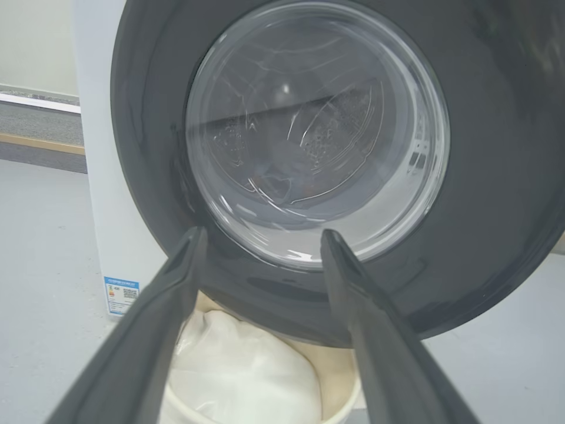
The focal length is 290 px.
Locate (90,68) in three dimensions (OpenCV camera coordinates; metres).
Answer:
(-0.248, -0.185, 0.351)

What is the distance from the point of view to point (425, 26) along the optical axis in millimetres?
332

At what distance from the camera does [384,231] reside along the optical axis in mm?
501

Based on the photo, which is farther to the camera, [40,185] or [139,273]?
[40,185]

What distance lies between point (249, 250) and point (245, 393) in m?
0.242

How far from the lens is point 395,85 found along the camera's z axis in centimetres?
40.2

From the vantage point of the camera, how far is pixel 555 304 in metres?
1.057

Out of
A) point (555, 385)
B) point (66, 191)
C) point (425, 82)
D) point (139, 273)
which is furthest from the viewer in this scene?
point (66, 191)

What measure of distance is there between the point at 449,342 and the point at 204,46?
3.021ft

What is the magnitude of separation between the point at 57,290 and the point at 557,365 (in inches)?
53.82

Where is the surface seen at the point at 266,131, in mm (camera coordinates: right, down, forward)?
(-26, -126, 452)

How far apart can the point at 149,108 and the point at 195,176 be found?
0.118 m

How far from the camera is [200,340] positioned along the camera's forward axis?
530 millimetres

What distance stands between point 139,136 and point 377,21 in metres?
0.336

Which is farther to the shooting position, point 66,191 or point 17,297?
point 66,191

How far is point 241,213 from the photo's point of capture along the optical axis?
0.498 metres

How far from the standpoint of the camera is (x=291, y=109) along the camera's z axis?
1.420ft

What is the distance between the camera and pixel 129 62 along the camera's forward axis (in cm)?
32.8

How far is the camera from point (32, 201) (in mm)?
966

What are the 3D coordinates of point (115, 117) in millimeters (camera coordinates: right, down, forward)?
(-218, -122, 360)

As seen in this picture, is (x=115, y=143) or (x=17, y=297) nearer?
(x=115, y=143)

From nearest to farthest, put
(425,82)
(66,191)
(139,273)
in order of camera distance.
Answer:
(425,82) → (139,273) → (66,191)

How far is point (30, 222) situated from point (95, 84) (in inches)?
30.86
